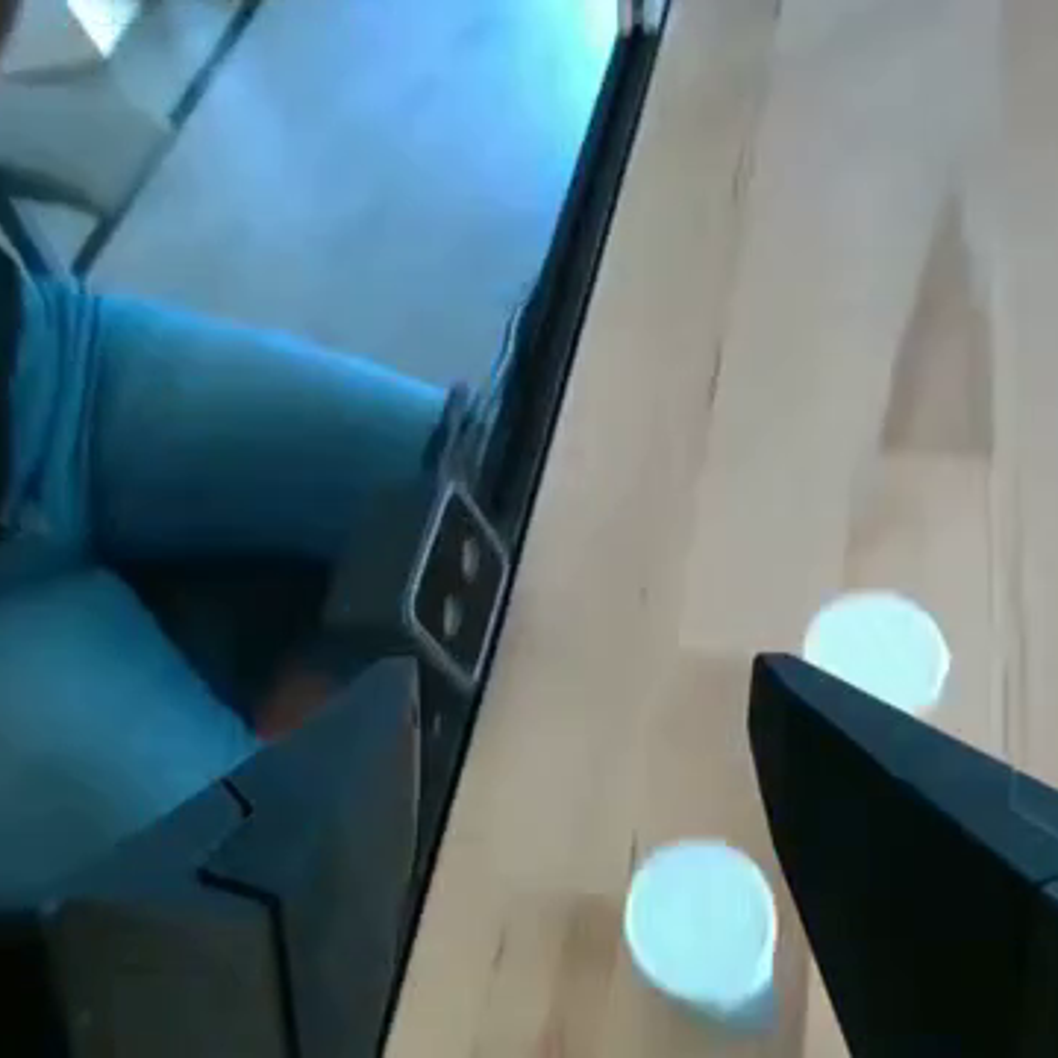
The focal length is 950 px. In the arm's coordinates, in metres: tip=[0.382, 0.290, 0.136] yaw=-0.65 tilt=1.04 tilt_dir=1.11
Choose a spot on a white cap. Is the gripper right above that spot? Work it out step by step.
White cap: at (703, 909)
Spot straight below the gripper: (698, 888)
Offset right in the picture ≈ 0.000 m
Offset up in the picture ≈ -0.004 m
Picture right, in the arm's axes = (cos(yaw), sin(yaw)) = (cos(-0.65), sin(-0.65)) = (0.796, -0.605)
Picture up, in the arm's axes = (-sin(yaw), cos(yaw)) = (0.605, 0.796)
Move = offset right × picture right + offset up × picture up = 0.000 × (0.796, -0.605) + (-0.004) × (0.605, 0.796) = (-0.002, -0.003) m
Goal = tip + move = (0.382, 0.290) + (-0.002, -0.003) = (0.380, 0.287) m
Distance to move = √((-0.002)² + (-0.003)²) = 0.004 m
Lined up (within 0.02 m)? 0.004 < 0.02, so yes
